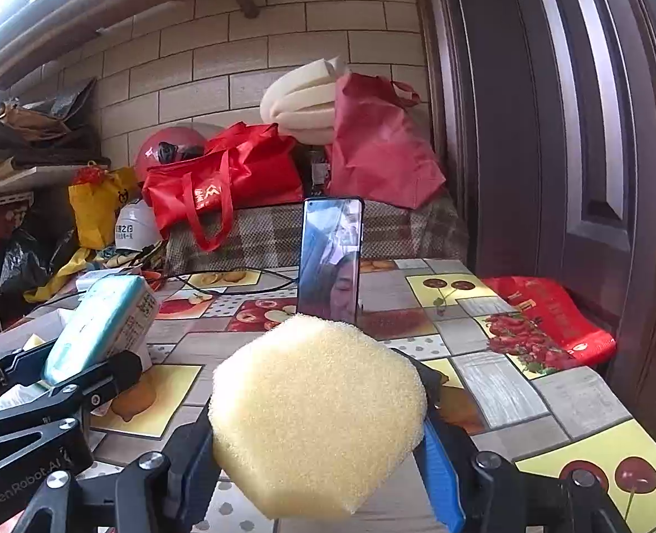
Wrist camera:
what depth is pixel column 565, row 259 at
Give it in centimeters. 62.9 centimeters.
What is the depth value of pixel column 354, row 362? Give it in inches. 4.0 inches.
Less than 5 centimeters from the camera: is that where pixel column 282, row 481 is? Nope.
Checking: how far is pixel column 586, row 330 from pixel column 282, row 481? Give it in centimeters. 66.3 centimeters.
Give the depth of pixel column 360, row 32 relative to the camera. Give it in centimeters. 98.3 centimeters.
